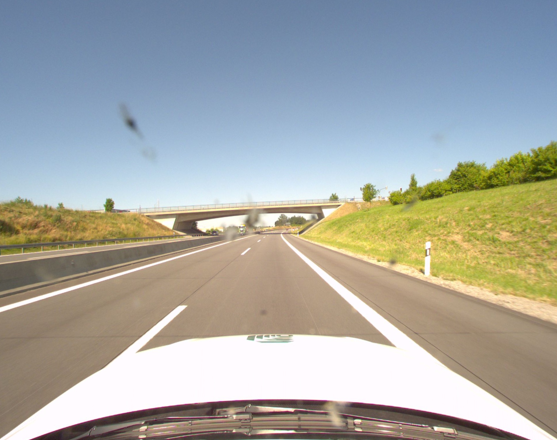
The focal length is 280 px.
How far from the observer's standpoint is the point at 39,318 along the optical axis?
15.6 ft

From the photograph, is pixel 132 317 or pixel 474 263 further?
pixel 474 263

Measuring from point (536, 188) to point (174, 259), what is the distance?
20069 mm

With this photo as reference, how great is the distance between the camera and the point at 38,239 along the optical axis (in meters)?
29.6

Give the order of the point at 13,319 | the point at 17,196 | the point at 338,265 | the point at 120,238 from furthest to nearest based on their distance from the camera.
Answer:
the point at 17,196 → the point at 120,238 → the point at 338,265 → the point at 13,319

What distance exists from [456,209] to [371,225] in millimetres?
13087

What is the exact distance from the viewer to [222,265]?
11972 millimetres

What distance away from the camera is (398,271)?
10.1 meters

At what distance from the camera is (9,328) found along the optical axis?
13.9 feet

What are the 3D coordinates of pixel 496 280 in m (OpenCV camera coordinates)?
(5.93, 1.64, 8.00)

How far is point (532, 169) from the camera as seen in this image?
19.6 meters

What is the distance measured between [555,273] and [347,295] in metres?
7.22

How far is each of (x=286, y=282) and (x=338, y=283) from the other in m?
1.46

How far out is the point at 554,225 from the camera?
11.7m

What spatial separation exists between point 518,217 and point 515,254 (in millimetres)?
3380

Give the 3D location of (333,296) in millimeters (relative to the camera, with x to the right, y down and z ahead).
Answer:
(1208, 1688, 6323)

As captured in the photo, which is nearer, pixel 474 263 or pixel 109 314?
pixel 109 314

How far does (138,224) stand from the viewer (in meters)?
58.9

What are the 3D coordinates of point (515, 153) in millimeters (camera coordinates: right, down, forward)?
(18877, -5235, 23654)

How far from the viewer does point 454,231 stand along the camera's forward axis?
56.3ft

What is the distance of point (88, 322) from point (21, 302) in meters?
2.75

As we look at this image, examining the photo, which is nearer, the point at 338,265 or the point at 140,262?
the point at 338,265

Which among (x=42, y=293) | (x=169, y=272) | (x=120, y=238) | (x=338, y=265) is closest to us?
(x=42, y=293)
